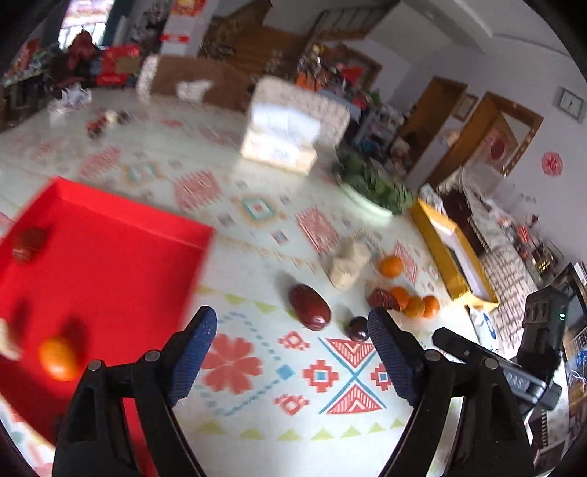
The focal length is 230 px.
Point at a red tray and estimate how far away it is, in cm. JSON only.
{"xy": [110, 264], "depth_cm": 16.4}
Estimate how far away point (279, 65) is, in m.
2.510
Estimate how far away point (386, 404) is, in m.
0.183
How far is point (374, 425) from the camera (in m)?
0.162
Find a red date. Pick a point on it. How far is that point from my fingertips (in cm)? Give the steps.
Where the fingertips would meet: pixel (292, 306), depth ~ 13.1 cm
Red date: pixel (309, 307), depth ~ 20.3 cm
Forward = object depth - fingertip depth = 20.3 - 13.1 = 7.2 cm
Right of the fingertips ~ 1.5 cm
Down from the fingertips ~ 2.1 cm
Distance = sqrt(forward**2 + right**2 + down**2) = sqrt(7.2**2 + 1.5**2 + 2.1**2) = 7.6 cm
